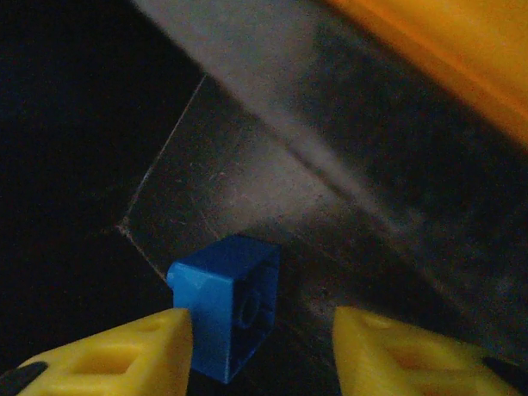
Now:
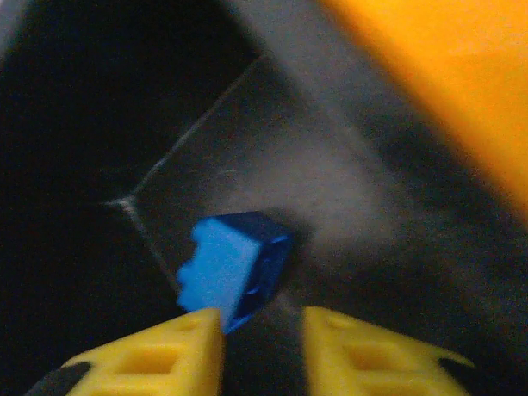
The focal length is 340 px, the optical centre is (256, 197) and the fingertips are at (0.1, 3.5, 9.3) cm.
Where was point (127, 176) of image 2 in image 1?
[113, 196]
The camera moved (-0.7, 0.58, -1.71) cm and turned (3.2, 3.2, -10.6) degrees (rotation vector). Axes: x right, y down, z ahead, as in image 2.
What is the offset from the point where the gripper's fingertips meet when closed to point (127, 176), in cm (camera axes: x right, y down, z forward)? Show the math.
In image 1: (113, 196)
Lens distortion: small
Corrected for the turn = (113, 196) rotated by (-3.2, -3.2, 10.6) degrees = (91, 186)
Disparity in x = 91 - 127 = -36 px
Pixels from centre = 91 - 256 = -165 px
Depth = (focal length * move right - pixels from centre * move ahead) / disparity = (340 * (-0.7) - (-165) * (-1.71)) / (-36) = (-238 - 282.15) / (-36) = -520.15 / (-36) = 14.4 cm
Right of the camera = (x - centre x) * depth / focal length = (127 - 256) * 14.4 / 340 = -5.5 cm
Down from the camera = (y - centre y) * depth / focal length = (176 - 197) * 14.4 / 340 = -0.9 cm
From the fingertips = (right, down, depth) - fingertips = (-5.5, -0.9, 14.4) - (0.1, 3.5, 9.3) = (-5.6, -4.4, 5.1) cm
Would closing now pinch that exact spot? no
